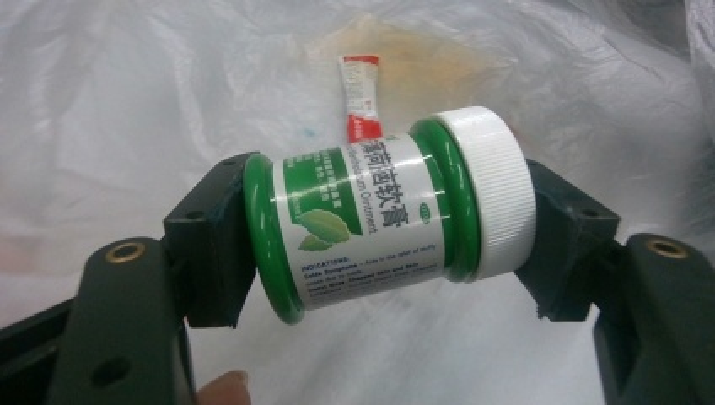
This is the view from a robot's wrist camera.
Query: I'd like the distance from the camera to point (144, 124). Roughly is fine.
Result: 24 cm.
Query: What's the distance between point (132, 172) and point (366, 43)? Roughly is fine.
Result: 21 cm
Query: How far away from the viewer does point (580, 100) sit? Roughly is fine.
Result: The camera is 29 cm from point (580, 100).
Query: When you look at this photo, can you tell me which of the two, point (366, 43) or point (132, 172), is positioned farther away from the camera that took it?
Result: Point (366, 43) is farther.
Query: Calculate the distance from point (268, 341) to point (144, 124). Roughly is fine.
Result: Best guess: 17 cm.
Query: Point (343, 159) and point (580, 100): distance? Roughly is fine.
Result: Straight line: 29 cm.
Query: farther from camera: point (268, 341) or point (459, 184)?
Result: Point (268, 341).
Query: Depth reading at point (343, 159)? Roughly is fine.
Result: About 7 cm from the camera.
